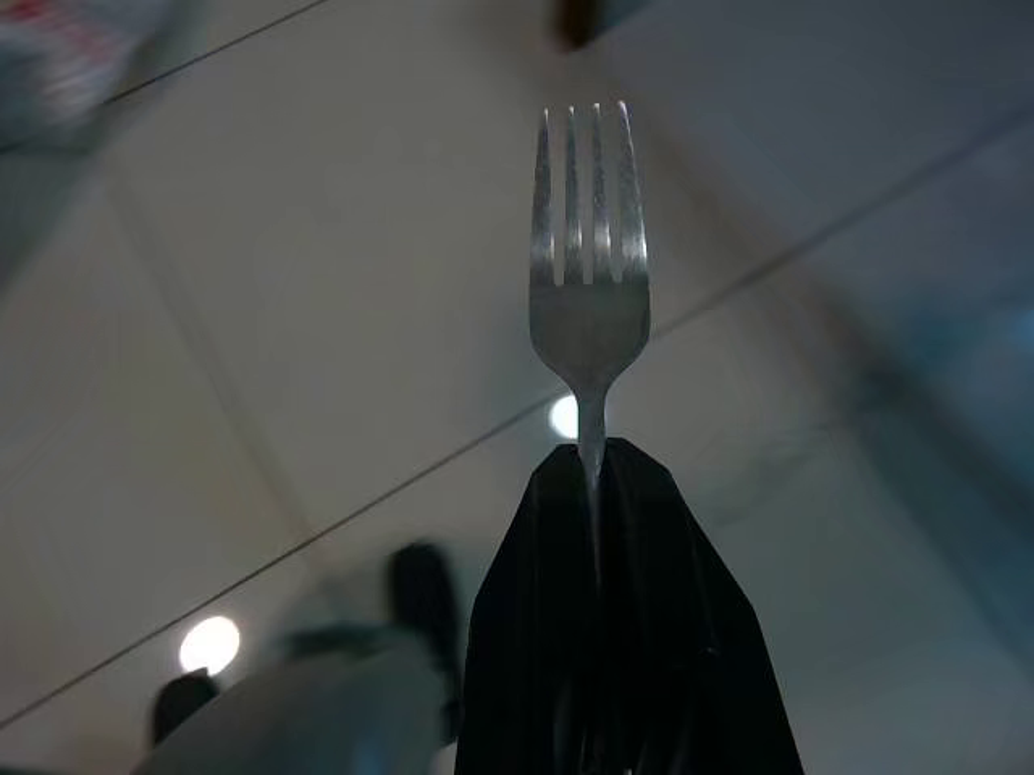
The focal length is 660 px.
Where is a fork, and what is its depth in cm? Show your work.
Pixel: (590, 328)
Opposite edges: (532, 341), (645, 341)
Size in pixels = 645 - 532 = 113 px
Physical size: about 2.2 cm
Depth = focal length * physical size / size in pixels = 660 * 2.2 / 113 = 12.8 cm
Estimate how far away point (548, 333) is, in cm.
12.6
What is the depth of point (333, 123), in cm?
84.3
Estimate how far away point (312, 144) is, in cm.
83.6
